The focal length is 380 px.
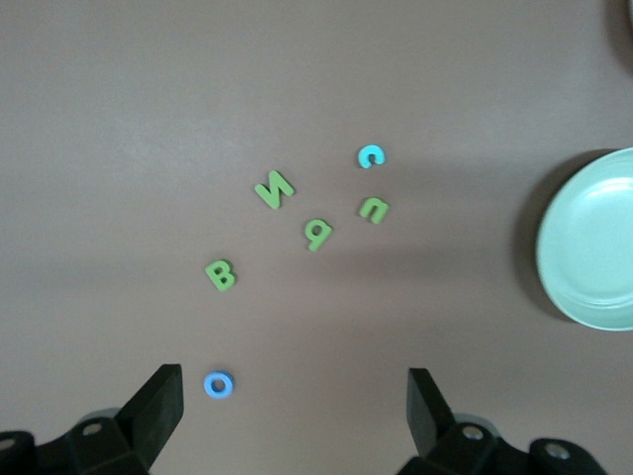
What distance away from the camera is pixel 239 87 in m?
0.384

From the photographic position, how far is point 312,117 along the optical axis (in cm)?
39.1

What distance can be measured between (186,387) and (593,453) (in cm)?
51.4

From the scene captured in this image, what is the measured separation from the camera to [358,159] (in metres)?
0.401

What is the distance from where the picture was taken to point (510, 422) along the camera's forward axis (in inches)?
18.49

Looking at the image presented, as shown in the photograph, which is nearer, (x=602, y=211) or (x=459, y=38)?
(x=459, y=38)

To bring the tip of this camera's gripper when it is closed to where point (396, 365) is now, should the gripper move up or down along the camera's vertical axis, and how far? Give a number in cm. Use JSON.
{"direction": "down", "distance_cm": 8.3}

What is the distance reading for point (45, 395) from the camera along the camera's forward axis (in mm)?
445

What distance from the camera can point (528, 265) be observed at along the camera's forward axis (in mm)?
429

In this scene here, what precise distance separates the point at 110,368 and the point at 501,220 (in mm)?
475

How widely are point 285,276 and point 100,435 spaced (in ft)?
1.049

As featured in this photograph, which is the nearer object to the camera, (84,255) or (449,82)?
(449,82)

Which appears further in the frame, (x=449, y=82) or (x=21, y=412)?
(x=21, y=412)

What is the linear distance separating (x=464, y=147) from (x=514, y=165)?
0.193ft

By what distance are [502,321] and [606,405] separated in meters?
0.180

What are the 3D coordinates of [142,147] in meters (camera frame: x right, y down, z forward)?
(-0.182, -0.097, 0.393)

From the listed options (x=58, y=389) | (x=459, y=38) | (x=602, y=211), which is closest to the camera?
(x=459, y=38)

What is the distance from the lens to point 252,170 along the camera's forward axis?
40.1 centimetres

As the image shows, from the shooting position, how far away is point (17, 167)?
0.393 m

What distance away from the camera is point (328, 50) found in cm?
37.9

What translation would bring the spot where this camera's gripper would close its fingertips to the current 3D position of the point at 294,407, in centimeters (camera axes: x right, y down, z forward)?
(-2.0, 13.6, 29.3)

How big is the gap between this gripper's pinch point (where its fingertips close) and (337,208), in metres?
0.267

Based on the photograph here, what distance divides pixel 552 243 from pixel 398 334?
19.6cm

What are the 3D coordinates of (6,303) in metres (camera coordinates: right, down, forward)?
(-0.348, 0.068, 0.422)

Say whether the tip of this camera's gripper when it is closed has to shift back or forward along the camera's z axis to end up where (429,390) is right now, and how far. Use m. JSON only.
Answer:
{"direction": "back", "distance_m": 0.034}

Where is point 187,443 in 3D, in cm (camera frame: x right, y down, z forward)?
(-16.1, 24.6, 46.4)

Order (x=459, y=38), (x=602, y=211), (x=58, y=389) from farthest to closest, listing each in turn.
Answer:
1. (x=58, y=389)
2. (x=602, y=211)
3. (x=459, y=38)
